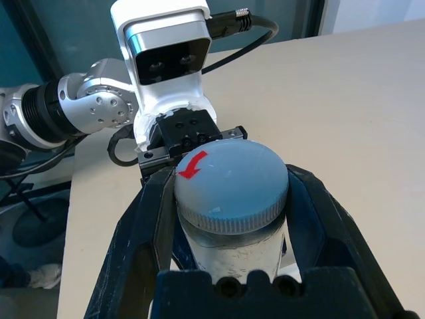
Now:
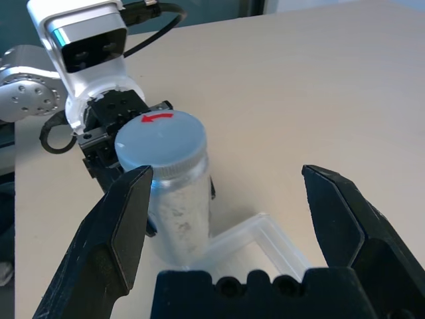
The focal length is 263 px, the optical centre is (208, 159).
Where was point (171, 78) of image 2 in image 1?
[230, 98]
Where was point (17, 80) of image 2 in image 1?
[97, 91]
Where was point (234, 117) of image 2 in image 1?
[295, 141]
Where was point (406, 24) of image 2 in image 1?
out of view
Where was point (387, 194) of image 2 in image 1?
out of view
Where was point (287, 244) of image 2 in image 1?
hidden
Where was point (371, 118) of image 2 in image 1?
out of view
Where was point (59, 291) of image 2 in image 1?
on the gripper
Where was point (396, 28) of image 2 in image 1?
out of view
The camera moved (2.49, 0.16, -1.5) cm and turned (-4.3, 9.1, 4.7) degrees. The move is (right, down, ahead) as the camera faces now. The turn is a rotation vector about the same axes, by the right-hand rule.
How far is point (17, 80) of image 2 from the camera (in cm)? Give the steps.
In image 1: (97, 91)
Lens distortion: small
With the camera's turn undone = (97, 91) rotated by (4.3, -9.1, -4.7) degrees = (34, 75)
Shift in x = 34 − 17 = 17 px
Pixels from centre = 34 − 208 = -174 px
Depth = (focal length × move right − pixels from centre × move ahead) ÷ shift = (263 × 2.49 − (-174) × (-1.5)) ÷ 17 = (654.87 − 261) ÷ 17 = 393.87 ÷ 17 = 23.2 cm
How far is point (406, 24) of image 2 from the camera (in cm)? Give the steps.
In image 1: out of view, so can't triangulate
Estimated depth ≈ 80.3 cm
